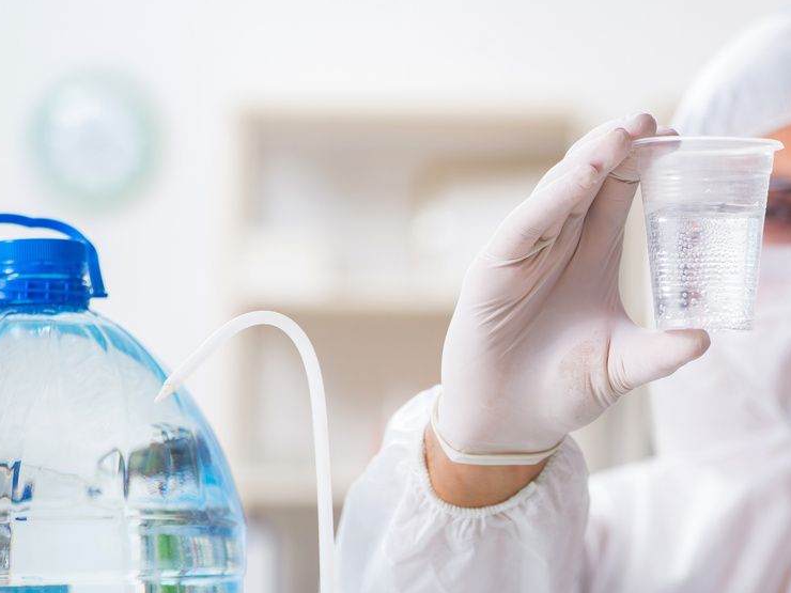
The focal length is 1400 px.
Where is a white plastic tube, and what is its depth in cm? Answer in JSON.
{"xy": [321, 480], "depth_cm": 63.1}
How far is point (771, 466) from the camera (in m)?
1.03
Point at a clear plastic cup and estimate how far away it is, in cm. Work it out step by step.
Position in the image: (704, 227)
Edges: (704, 137), (704, 327)
Apparent size = 327 - 137 = 190 px
Real size ~ 8.7 cm
Depth = focal length * real size / apparent size = 1400 * 8.7 / 190 = 64.1 cm
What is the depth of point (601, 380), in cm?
64.8
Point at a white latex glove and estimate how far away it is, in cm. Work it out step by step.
Position in the image: (553, 312)
Edges: (499, 453), (630, 116)
Apparent size = sqrt((630 - 499)**2 + (453 - 116)**2) = 362 px
Real size ~ 17.2 cm
Depth = focal length * real size / apparent size = 1400 * 17.2 / 362 = 66.5 cm
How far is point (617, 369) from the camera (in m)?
0.64
